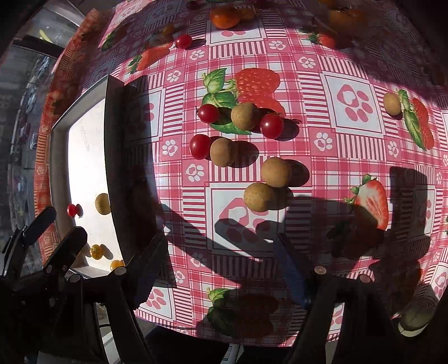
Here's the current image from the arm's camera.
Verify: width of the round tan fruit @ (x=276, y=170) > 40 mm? No
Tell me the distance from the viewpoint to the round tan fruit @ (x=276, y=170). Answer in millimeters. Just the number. 129
